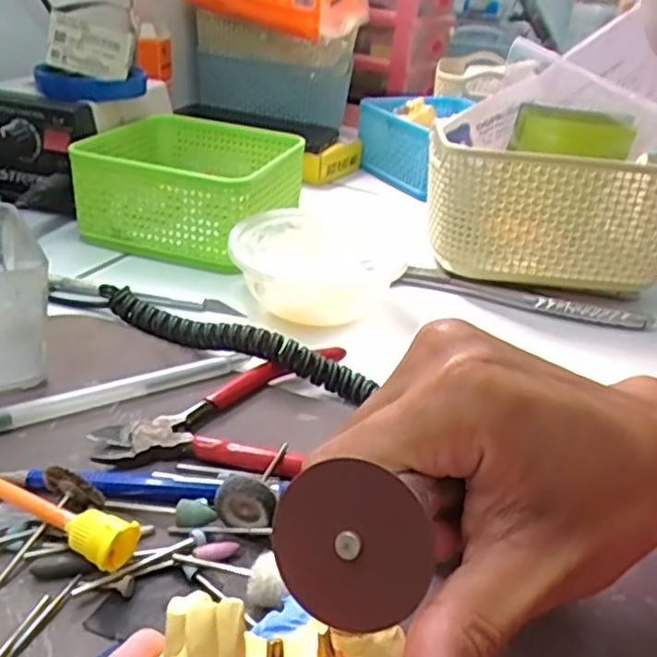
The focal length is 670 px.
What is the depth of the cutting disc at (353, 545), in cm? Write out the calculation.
Edge pixels: (353, 459), (353, 633)
Real span ≈ 3.3 cm
Apparent span = 633 - 459 = 174 px
Depth = focal length · real span / apparent span = 670 · 3.3 / 174 = 12.7 cm
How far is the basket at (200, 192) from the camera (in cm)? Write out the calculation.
Edge pixels: (69, 160), (299, 198)
Real span ≈ 17.1 cm
Apparent span = √((299 - 69)² + (198 - 160)²) = 233 px
Depth = focal length · real span / apparent span = 670 · 17.1 / 233 = 49.2 cm
